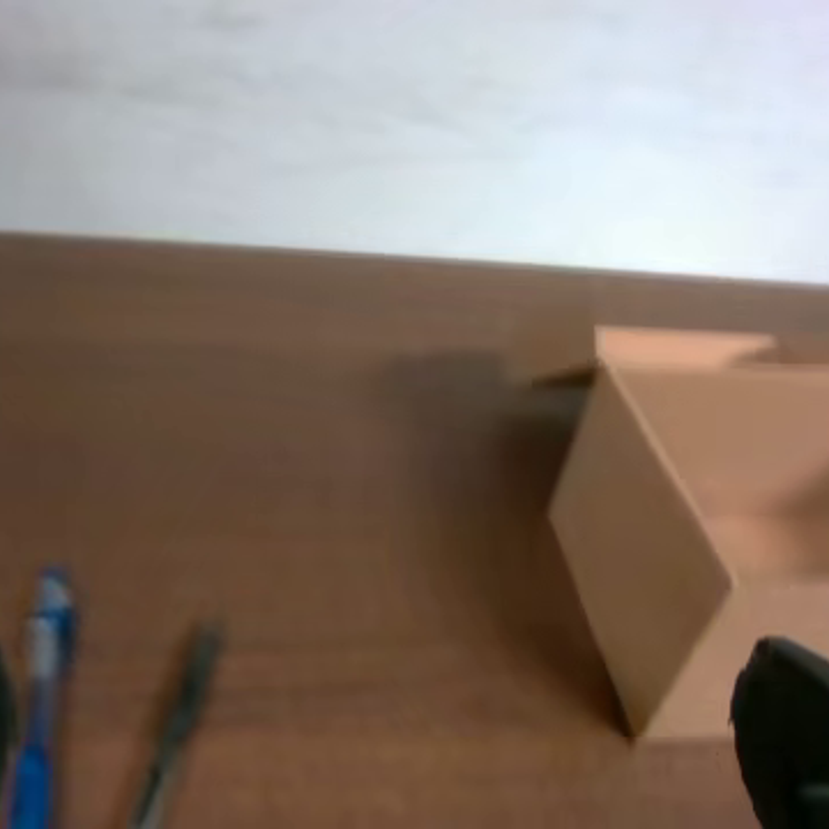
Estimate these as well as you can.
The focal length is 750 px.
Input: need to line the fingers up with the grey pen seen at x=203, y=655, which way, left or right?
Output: Left.
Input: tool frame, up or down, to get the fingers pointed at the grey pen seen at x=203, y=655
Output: Down.
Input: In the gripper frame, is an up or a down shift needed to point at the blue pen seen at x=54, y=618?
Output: Down.
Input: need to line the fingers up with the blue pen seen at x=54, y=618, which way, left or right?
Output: Left.
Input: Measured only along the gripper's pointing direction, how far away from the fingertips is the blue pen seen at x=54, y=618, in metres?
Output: 0.170 metres.
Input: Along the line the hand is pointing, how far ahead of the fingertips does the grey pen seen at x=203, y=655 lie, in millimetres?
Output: 165 millimetres.
